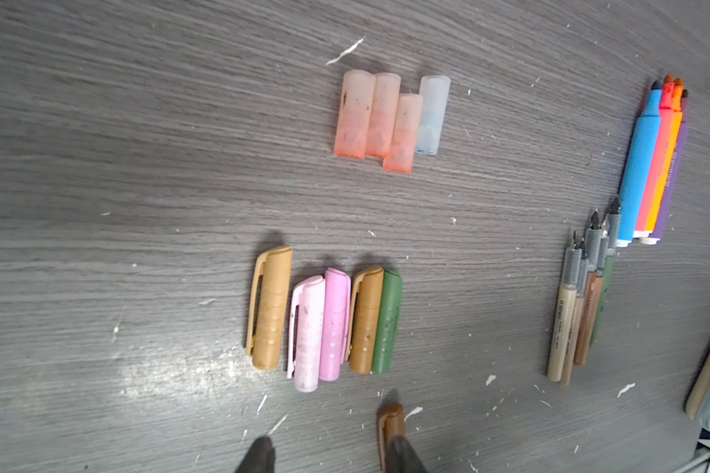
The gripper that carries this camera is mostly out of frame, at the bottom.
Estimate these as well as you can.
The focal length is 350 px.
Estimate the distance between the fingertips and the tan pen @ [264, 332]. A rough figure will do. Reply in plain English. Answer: The distance separating the tan pen @ [264, 332] from the fingertips is 84 millimeters.
